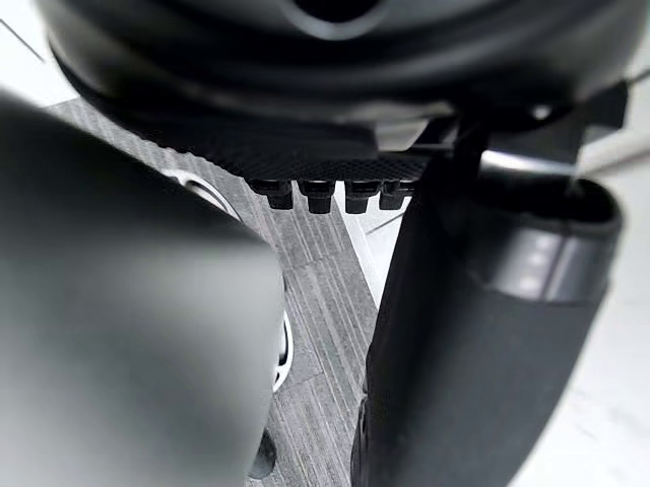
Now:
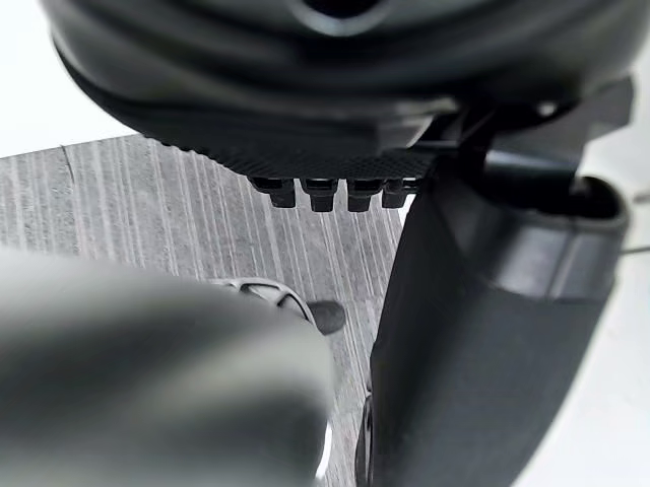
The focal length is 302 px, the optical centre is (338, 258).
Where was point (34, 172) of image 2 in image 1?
out of view
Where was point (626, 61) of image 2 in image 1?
on the gripper
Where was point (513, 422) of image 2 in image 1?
on the gripper
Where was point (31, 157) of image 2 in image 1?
out of view
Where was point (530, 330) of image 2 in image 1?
on the gripper
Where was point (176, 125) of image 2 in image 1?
on the gripper
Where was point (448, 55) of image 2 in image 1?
on the gripper
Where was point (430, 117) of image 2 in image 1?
on the gripper
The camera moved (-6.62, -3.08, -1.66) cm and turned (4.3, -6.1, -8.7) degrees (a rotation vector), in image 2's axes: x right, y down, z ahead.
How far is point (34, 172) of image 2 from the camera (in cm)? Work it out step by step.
In image 1: out of view, so can't triangulate
Estimated depth ≈ 58.0 cm
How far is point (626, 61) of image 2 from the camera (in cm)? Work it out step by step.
In image 1: it moves with the camera, so can't triangulate
Estimated depth ≈ 4.3 cm
